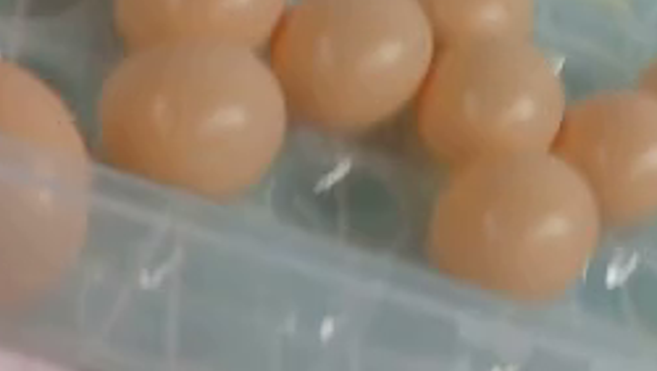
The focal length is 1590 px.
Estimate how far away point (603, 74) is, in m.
0.559
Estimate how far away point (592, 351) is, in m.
0.341
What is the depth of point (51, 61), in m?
0.414
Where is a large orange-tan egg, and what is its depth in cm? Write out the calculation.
Pixel: (190, 109)
Edges: (106, 86), (283, 139)
Span in the image = √((283 - 106)² + (139 - 86)²) = 185 px
True span ≈ 4.5 cm
Distance = focal length × true span / span in the image = 1590 × 4.5 / 185 = 38.7 cm
